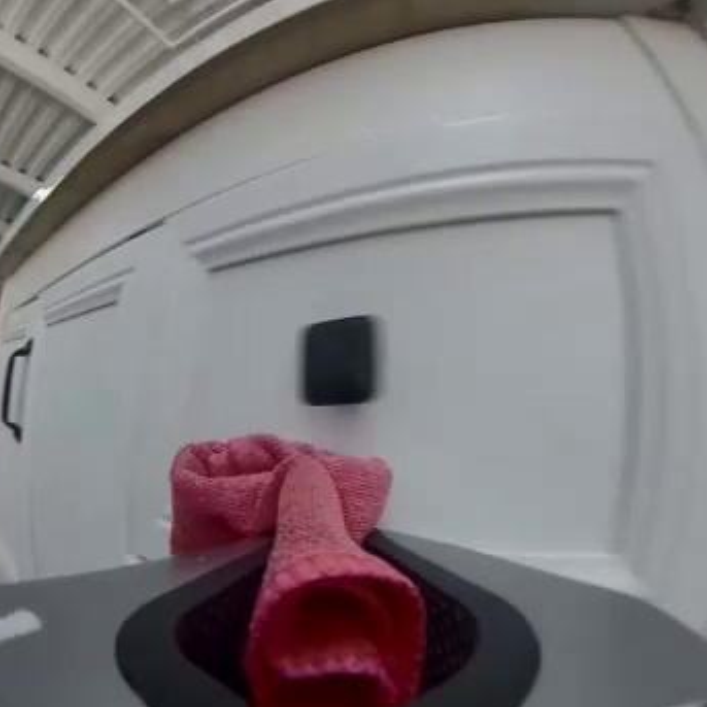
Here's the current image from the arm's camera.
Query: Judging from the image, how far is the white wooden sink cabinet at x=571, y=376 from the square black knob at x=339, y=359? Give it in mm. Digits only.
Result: 85
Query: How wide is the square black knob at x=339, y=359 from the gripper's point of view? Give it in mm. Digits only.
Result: 30
